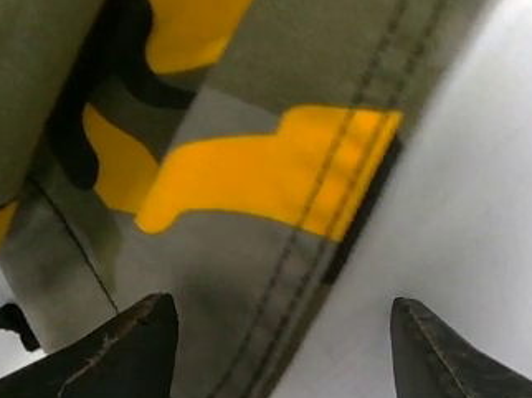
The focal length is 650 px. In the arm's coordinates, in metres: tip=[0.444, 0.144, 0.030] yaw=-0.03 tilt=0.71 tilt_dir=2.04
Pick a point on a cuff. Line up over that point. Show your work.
Cuff: pixel (237, 154)
Where the gripper would land: (285, 310)
Gap right in the picture ≈ -0.011 m
Gap up in the picture ≈ 0.036 m
Picture right, in the arm's axes = (cos(yaw), sin(yaw)) = (cos(-0.03), sin(-0.03)) = (1.000, -0.030)
Picture up, in the arm's axes = (-sin(yaw), cos(yaw)) = (0.030, 1.000)
Move = gap right · picture right + gap up · picture up = -0.011 · (1.000, -0.030) + 0.036 · (0.030, 1.000) = (-0.010, 0.036) m
New position = tip + move = (0.444, 0.144) + (-0.010, 0.036) = (0.434, 0.180) m
Length of the move = √((-0.010)² + 0.036²) = 0.037 m
Lined up already (within 0.02 m)? 0.037 ≥ 0.02, so no
